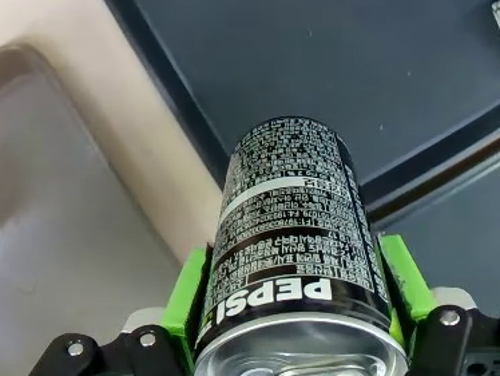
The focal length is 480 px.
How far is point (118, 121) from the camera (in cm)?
30.3
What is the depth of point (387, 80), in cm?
29.9
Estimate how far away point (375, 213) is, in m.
0.328
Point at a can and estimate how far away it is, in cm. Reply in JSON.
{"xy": [298, 348], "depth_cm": 9.4}
